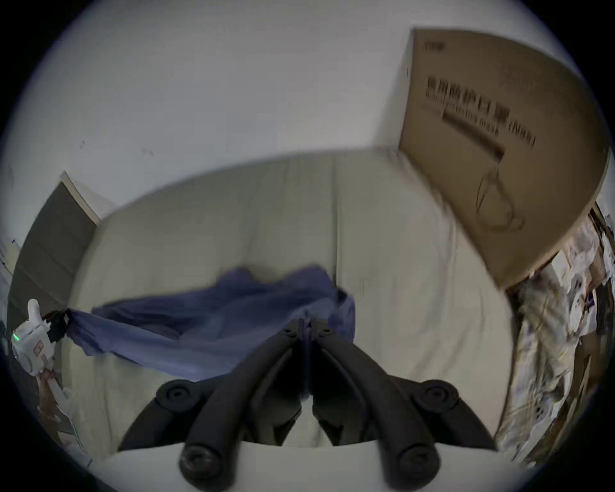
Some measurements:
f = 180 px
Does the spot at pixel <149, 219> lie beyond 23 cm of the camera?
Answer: Yes
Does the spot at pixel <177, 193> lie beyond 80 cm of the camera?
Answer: No
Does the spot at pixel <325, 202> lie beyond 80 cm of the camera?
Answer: No
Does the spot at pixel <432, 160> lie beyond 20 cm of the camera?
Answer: Yes
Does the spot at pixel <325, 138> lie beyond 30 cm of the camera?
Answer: Yes
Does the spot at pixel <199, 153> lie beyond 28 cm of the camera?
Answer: Yes
